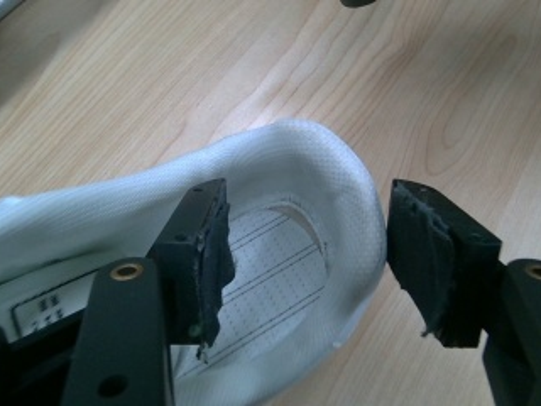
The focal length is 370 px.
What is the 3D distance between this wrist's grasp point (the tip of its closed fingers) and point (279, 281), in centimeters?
6.8

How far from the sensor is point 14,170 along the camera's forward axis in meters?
0.19

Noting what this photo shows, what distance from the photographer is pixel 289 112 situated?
0.699ft

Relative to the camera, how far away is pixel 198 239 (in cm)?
7.2

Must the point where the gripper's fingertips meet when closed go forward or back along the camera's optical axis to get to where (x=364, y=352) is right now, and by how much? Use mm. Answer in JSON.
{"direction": "forward", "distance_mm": 67}

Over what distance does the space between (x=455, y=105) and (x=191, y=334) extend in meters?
0.22

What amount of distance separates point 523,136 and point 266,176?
0.19 meters

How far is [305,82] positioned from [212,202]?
155 mm

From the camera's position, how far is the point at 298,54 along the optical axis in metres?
0.23

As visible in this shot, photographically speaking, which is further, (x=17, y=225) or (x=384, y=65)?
(x=384, y=65)

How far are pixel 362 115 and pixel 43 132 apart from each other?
0.583 feet

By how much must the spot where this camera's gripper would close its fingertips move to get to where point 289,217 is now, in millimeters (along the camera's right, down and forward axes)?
(-1, 5, 71)

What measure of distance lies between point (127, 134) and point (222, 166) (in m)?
0.12

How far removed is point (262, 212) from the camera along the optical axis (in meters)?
0.18

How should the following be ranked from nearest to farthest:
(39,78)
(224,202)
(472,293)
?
(472,293) < (224,202) < (39,78)

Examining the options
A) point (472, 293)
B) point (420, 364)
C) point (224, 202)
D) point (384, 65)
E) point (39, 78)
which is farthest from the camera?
point (384, 65)

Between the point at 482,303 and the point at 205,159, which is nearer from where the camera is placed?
the point at 482,303

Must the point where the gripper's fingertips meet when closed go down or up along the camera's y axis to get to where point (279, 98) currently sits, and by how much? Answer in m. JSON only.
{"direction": "up", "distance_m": 0.063}

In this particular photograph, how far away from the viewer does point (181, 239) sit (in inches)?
2.85

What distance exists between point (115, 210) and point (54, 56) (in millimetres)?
170

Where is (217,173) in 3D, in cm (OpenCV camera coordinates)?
(-1.5, -0.8, 10.5)

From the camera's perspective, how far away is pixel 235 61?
0.719 ft

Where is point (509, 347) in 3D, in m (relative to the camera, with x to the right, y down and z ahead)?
(0.043, 0.026, 0.065)

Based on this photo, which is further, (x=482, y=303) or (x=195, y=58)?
(x=195, y=58)

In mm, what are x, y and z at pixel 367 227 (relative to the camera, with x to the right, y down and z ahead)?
(22, 5, 82)

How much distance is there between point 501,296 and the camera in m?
0.07

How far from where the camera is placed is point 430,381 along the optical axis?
17.8cm
